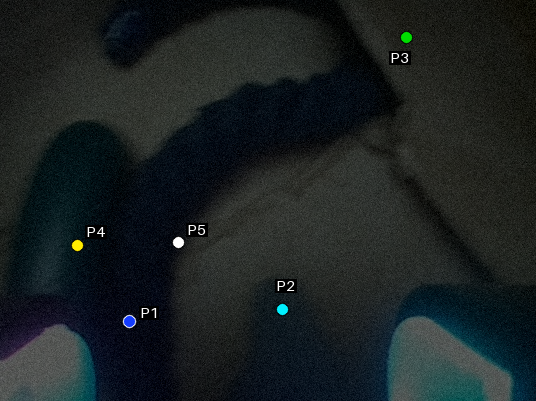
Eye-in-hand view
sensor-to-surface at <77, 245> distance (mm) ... 95
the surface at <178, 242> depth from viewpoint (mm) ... 120
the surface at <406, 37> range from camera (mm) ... 132
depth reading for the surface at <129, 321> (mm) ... 102
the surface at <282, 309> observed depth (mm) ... 101
